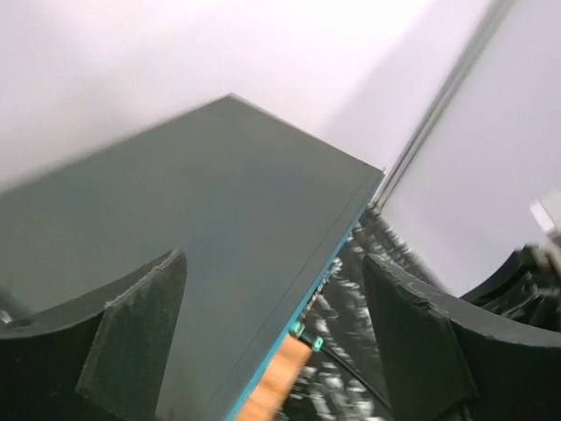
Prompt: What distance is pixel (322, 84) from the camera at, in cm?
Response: 74.5cm.

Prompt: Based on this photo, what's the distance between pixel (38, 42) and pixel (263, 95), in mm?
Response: 365mm.

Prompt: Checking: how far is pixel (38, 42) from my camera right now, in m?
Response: 0.479m.

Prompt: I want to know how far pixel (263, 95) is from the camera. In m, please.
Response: 0.699m.

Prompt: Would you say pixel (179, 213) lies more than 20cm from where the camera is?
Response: Yes.

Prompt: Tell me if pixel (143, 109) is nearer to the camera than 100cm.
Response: Yes.

